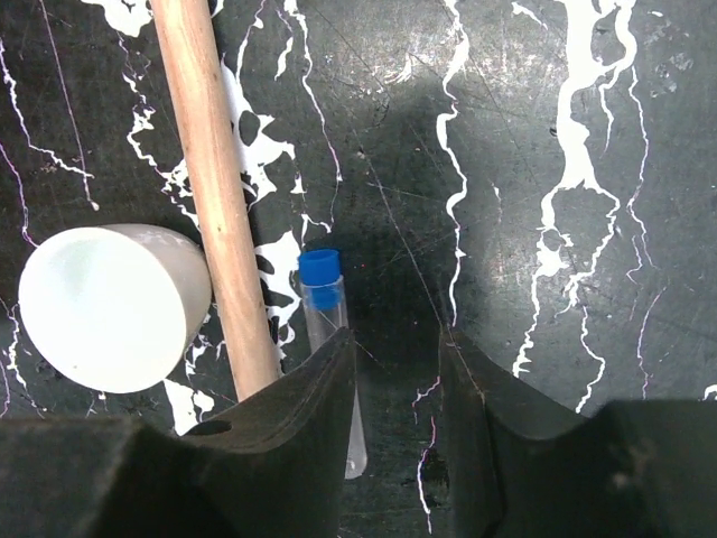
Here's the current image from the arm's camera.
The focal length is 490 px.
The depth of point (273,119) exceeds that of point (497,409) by 7.0 centimeters.
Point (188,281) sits 13.9 centimeters from the camera.
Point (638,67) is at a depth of 13.1 centimeters.
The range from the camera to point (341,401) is 12.3 centimeters.
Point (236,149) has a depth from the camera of 15.3 centimeters.
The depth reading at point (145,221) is 16.4 centimeters.
